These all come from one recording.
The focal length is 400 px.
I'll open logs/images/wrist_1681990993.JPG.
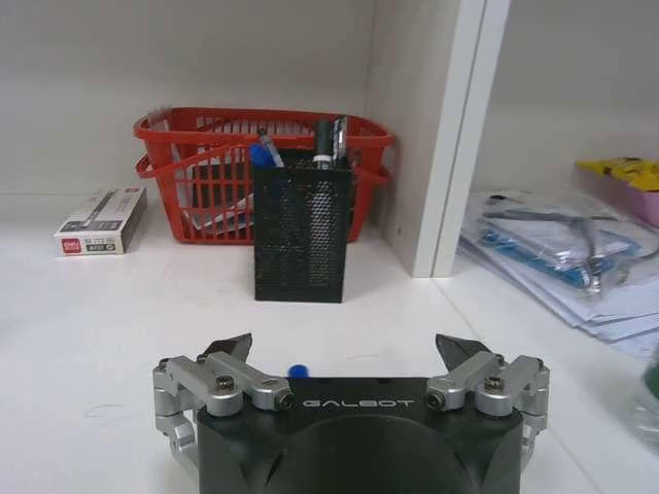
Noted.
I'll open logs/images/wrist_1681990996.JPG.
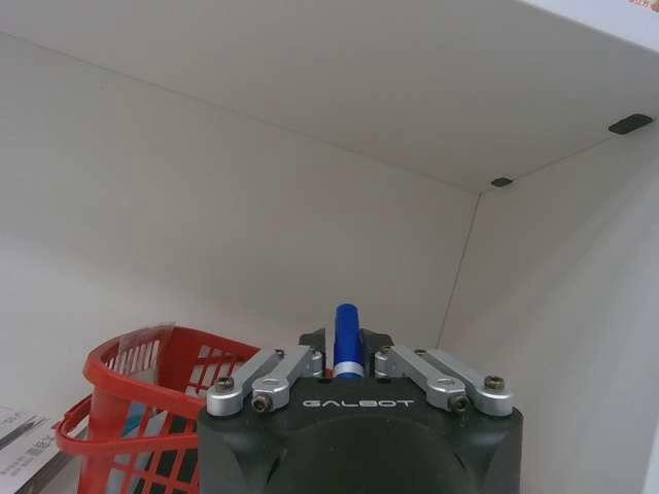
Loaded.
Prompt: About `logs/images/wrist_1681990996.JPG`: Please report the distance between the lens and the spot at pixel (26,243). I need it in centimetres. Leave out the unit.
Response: 37.4

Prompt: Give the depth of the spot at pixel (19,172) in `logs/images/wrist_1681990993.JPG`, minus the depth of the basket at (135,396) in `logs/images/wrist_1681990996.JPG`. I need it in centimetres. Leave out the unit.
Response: 30.3

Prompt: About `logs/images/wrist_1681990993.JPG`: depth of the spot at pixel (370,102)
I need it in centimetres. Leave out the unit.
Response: 50.8

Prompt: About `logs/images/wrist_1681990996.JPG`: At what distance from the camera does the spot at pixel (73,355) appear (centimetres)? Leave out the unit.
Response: 37.2

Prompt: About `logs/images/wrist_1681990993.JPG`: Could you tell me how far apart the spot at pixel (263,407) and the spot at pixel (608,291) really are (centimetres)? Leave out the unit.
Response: 34.6

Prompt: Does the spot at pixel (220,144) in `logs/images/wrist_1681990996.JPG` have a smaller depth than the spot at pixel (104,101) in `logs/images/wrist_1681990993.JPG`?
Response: yes

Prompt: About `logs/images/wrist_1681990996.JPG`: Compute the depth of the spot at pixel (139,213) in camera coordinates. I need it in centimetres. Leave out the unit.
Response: 38.5

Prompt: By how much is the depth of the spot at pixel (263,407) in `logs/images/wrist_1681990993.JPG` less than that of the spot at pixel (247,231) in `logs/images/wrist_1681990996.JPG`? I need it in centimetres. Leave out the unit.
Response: 27.2

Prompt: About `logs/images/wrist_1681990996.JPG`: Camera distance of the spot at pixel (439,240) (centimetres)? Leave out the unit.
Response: 40.1

